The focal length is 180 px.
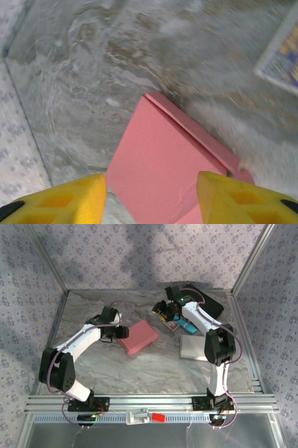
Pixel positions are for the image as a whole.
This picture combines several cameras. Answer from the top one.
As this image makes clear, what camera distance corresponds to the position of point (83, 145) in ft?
1.331

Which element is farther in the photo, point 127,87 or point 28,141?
point 28,141

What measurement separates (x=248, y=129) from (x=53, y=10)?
0.389 metres

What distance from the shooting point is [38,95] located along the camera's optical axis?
1.600 feet

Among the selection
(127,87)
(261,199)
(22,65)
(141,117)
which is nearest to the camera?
(261,199)

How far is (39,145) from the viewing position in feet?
1.924

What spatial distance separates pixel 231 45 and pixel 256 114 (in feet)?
0.233

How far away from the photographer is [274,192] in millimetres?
68

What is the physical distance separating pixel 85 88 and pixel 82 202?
30.7 cm

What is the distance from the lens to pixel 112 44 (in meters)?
0.274

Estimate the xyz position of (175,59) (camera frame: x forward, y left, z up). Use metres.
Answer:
(0.216, -0.031, 0.063)

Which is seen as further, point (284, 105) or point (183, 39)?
point (183, 39)

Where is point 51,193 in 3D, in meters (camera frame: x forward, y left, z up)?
(0.071, 0.039, -0.032)

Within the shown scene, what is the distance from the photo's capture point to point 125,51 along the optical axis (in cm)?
26.1

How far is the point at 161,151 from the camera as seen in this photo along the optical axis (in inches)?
8.76

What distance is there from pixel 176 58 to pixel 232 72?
0.067m

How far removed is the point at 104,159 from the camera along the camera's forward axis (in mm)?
368
